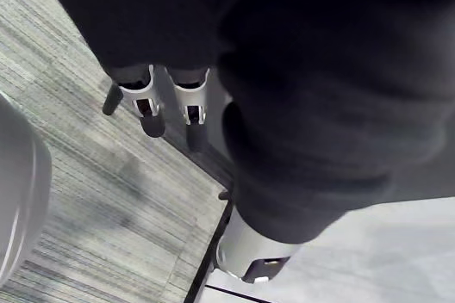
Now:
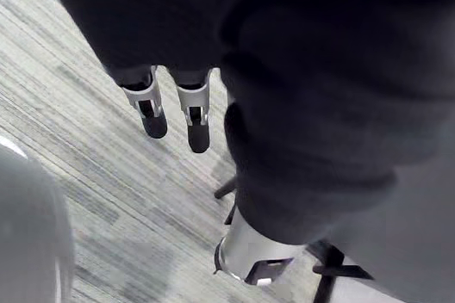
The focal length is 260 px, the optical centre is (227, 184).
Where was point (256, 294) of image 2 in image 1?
[154, 218]
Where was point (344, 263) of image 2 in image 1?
hidden
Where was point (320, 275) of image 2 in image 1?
[226, 202]
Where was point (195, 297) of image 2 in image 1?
[76, 220]
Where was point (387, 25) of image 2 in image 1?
on the gripper
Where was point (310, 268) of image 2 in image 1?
[216, 195]
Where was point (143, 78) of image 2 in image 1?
on the gripper
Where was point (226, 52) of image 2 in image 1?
on the gripper
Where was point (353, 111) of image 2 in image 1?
on the gripper
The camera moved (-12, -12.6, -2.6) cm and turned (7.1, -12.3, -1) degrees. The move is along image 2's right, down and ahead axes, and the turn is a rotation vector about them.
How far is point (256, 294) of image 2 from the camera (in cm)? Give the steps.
In image 1: (154, 218)
Lens distortion: small
With the camera's turn undone = (154, 218) rotated by (-7.1, 12.3, 1) degrees = (210, 249)
Shift in x = 210 − 256 = -46 px
Pixels from centre = 210 − 227 = -17 px
Depth = (focal length × move right − pixels from centre × move ahead) / shift = (260 × (-12) − (-17) × (-2.6)) / (-46) = (-3120 − 44.2) / (-46) = -3164.2 / (-46) = 68.8 cm
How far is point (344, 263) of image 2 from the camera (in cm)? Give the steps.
In image 1: hidden, so can't triangulate
Depth ≈ 74.2 cm
